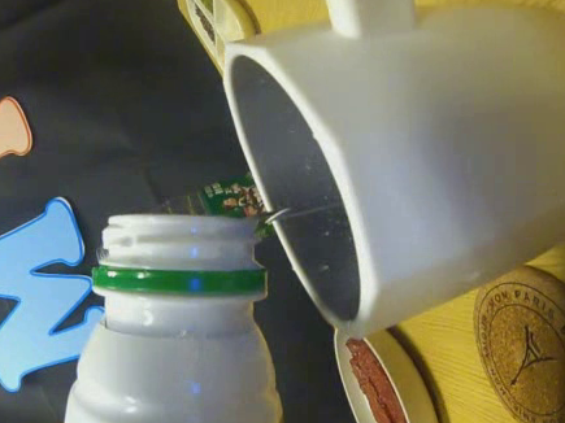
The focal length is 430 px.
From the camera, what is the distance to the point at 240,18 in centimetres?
39.7

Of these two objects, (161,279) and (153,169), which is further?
(153,169)

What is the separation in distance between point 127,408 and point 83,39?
38.32 inches

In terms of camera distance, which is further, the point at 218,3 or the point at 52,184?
the point at 52,184

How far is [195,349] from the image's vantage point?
0.269 feet

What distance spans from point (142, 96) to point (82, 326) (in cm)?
53.1

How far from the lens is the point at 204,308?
85 mm

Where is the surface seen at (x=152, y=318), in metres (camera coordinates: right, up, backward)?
(-0.026, -0.025, -0.082)

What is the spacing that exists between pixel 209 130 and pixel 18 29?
1.804ft

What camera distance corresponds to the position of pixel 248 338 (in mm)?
92

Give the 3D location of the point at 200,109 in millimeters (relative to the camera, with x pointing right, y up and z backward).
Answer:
(-147, 230, -797)

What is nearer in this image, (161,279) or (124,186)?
(161,279)

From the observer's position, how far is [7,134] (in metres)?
0.760

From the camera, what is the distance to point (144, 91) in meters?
0.799

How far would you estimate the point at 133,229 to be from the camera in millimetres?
88

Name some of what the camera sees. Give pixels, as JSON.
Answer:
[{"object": "round cork coaster", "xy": [539, 353]}, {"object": "small white dish", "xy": [394, 411]}, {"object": "white cup", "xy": [461, 139]}, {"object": "green ring", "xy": [177, 280]}]

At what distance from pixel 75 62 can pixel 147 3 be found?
23.2 cm

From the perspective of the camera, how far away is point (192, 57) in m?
0.820
